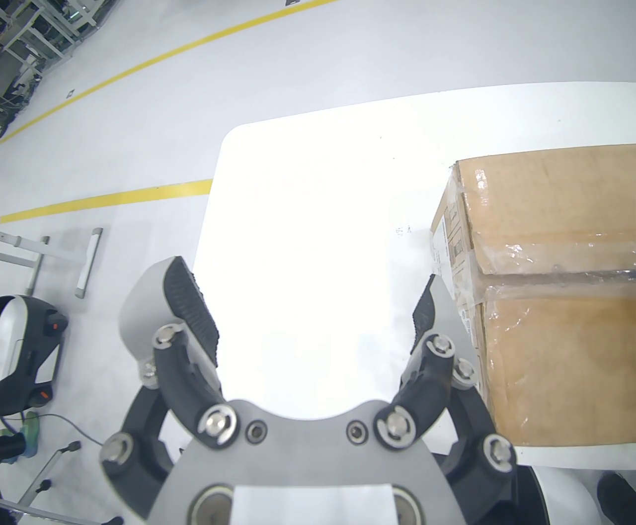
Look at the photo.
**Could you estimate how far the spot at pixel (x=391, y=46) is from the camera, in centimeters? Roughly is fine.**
About 125 centimeters.

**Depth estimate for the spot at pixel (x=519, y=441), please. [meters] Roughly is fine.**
Looks like 0.16 meters.

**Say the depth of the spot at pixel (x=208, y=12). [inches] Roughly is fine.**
Somewhere near 75 inches.

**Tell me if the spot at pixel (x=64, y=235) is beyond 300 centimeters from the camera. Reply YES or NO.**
NO

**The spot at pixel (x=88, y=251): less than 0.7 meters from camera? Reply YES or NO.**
NO

